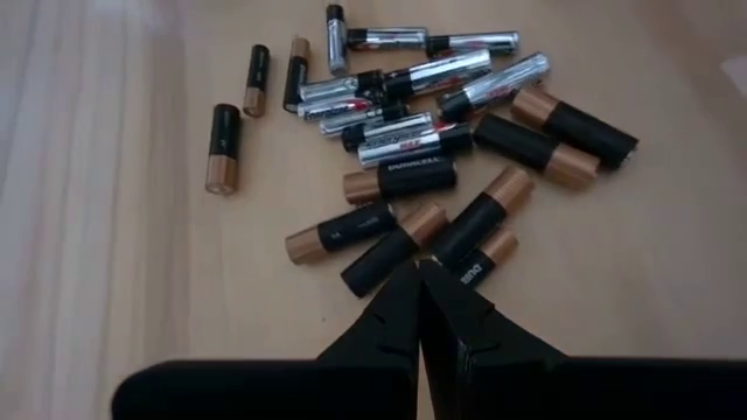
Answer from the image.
### how far away is the black-and-copper battery at [540, 110] from the camera in this shot
Report lengths in m. A rough figure will do. Just the number.
0.15

### Longest side of the black-and-copper battery at [540, 110] — how long, in m? A rough figure will do. Just the number.
0.05

### what is distance of the copper-topped battery at [222, 180] to the camera
Report lengths in m. A rough figure will do. Just the number.
0.19

